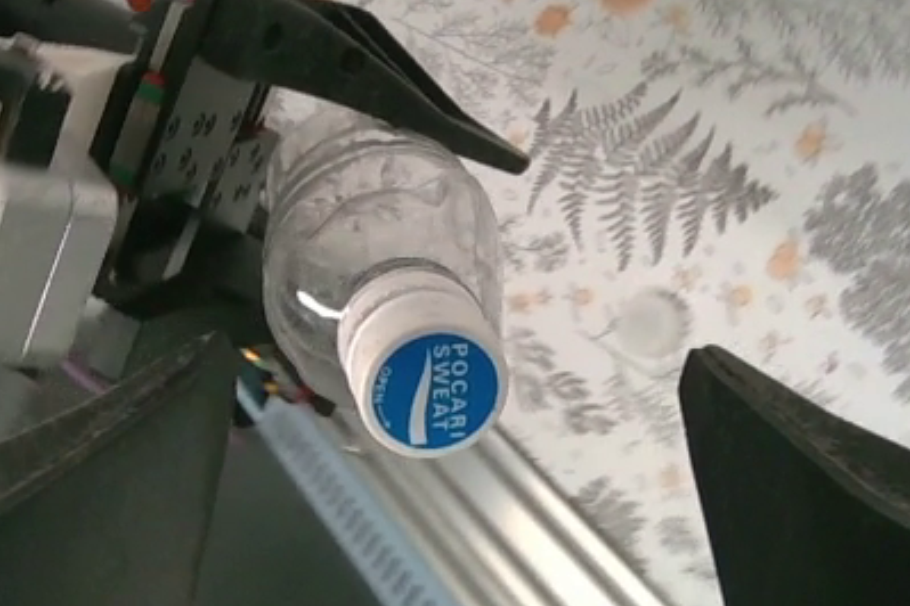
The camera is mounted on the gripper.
The axial distance from the jaws to the white bottle cap seen at column 423, row 356 is 1 centimetre.
